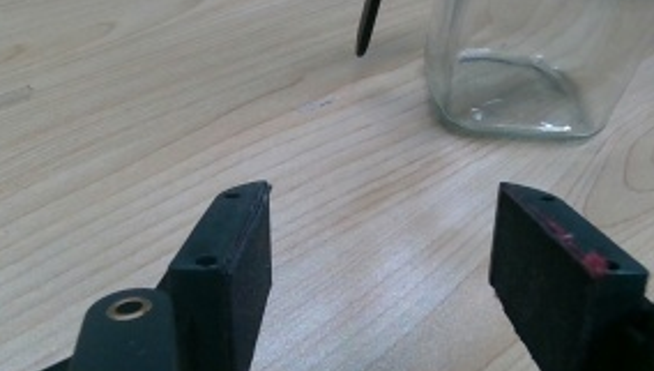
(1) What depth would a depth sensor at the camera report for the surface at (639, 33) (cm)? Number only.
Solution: 17.0
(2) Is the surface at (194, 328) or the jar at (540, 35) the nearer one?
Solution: surface at (194, 328)
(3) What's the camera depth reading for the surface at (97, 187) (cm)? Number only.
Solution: 17.1
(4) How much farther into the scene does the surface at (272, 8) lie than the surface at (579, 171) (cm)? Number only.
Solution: 8.1
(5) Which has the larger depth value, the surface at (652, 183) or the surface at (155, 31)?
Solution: surface at (155, 31)
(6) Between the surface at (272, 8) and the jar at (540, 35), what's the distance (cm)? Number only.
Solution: 15.0
